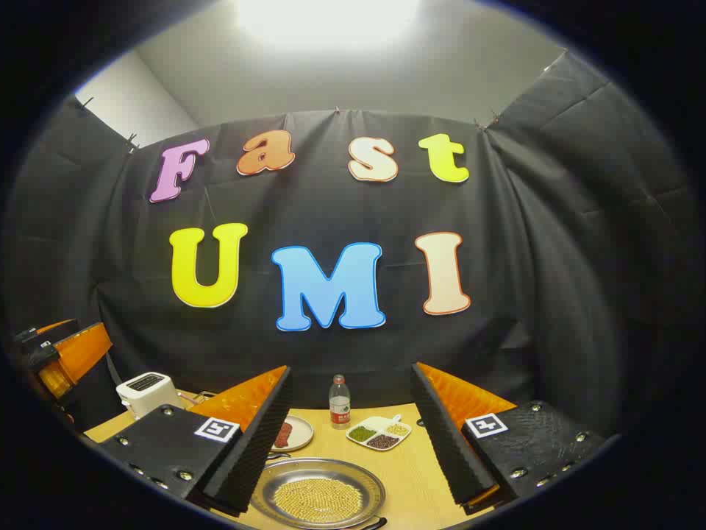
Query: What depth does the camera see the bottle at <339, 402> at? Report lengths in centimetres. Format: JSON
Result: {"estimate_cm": 56.6}
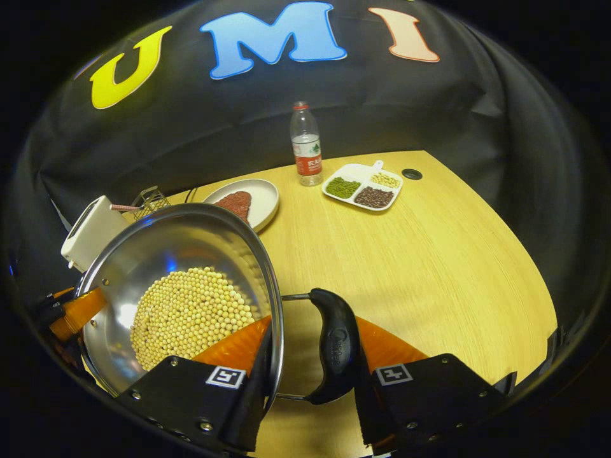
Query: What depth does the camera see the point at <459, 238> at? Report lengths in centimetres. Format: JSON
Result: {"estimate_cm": 30.2}
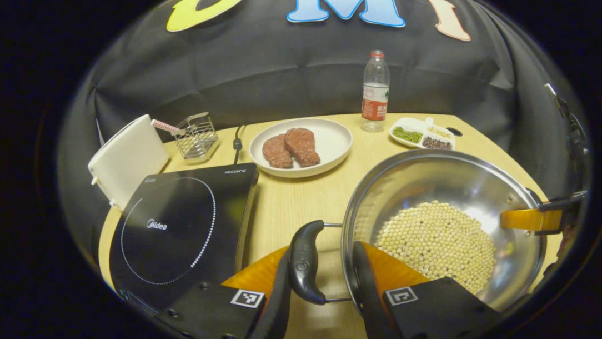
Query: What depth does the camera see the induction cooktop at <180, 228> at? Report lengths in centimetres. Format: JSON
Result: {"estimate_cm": 17.1}
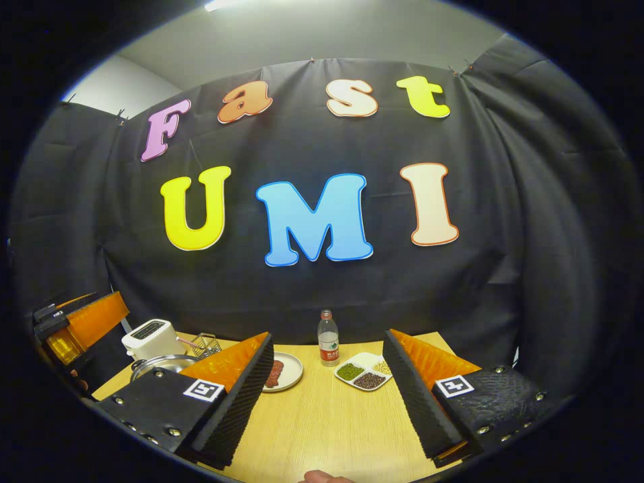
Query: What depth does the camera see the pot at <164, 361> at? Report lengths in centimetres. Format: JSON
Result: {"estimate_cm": 36.7}
